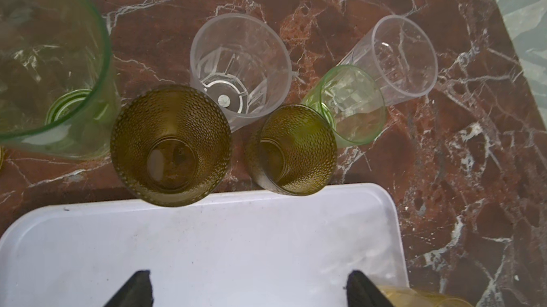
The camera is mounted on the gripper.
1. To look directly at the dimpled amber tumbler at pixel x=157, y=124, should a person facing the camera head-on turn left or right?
right
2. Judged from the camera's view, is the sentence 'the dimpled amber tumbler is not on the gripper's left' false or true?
false
